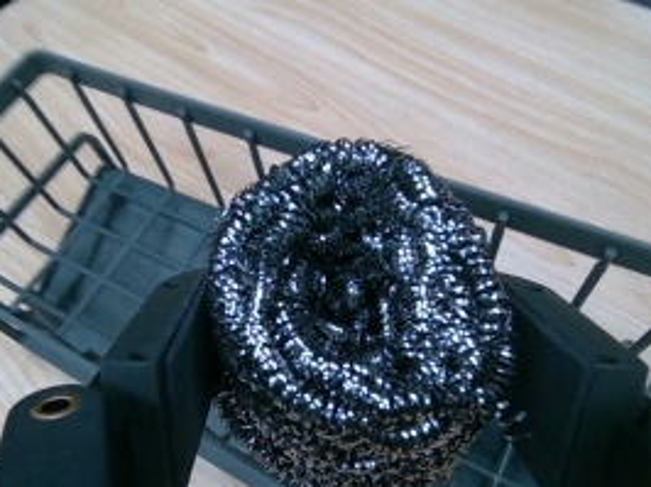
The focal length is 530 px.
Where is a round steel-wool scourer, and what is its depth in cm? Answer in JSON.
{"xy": [358, 299], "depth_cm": 8.7}
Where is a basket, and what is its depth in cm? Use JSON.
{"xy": [79, 138], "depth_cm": 23.6}
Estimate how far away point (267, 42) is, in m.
0.34
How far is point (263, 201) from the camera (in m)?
0.09
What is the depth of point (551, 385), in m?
0.08
